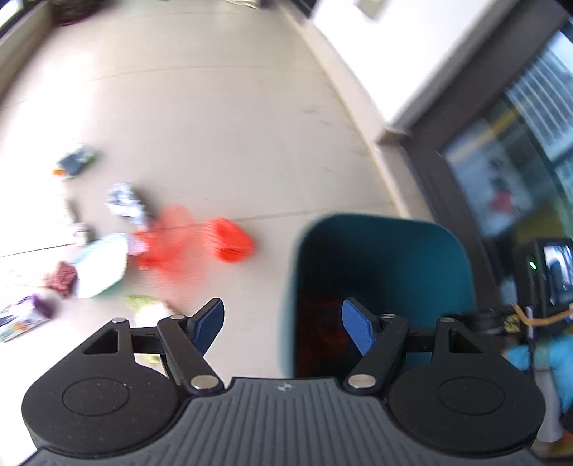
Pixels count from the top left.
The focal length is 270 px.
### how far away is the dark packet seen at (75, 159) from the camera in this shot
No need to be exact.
Approximately 460 millimeters.

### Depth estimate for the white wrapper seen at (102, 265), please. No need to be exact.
Maybe 444 millimeters.

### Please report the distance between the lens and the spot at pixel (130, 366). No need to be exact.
I'd estimate 62 millimeters.

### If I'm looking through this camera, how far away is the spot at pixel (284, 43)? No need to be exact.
931 millimeters, roughly.

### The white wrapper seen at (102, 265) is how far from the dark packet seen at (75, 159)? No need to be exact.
About 259 millimeters.

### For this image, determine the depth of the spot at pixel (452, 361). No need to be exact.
65 millimeters, roughly.

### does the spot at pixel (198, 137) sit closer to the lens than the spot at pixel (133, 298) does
No.

